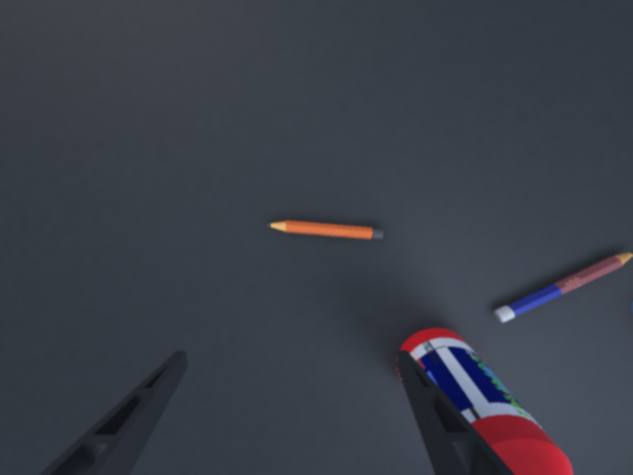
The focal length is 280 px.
> Give me the fingertip distance to the bottle. (in centimetres)
12.9
> Would a 8 cm advance of the TCP along its approach vector fall short of the pencil near column 328, row 230? Return a boolean.
True
> can u tell if the pencil near column 561, row 287 is left or right of gripper
right
